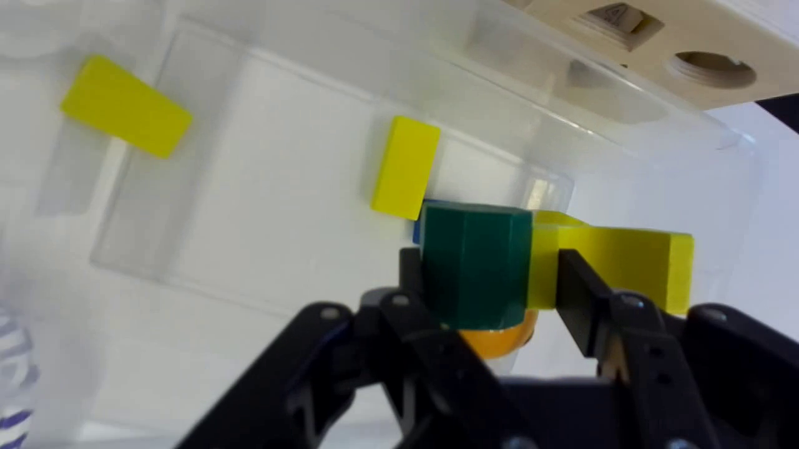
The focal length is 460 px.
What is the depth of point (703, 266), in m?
0.37
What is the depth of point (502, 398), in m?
0.08
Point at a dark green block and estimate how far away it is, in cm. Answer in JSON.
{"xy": [477, 265], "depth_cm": 14.9}
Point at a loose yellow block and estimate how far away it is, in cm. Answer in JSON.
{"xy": [406, 168], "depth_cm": 28.2}
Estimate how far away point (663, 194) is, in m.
0.35
